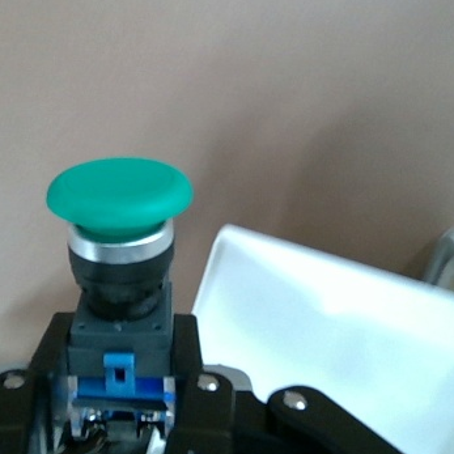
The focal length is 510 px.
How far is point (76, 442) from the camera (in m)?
0.141
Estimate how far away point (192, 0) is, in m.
0.320
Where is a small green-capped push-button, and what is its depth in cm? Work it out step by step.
Position in the image: (118, 199)
Opposite edges: (47, 199), (191, 199)
Apparent span = 191 − 47 = 144 px
Real span ≈ 3.8 cm
Distance = focal length × real span / apparent span = 510 × 3.8 / 144 = 13.5 cm
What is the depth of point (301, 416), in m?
0.103
